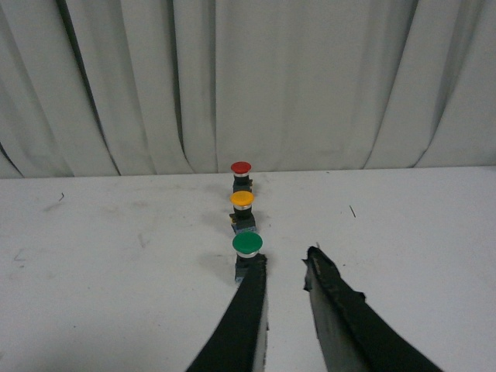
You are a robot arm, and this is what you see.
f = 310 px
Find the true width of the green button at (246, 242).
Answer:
About 1.4 inches
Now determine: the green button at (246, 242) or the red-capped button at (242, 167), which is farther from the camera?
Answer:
The red-capped button
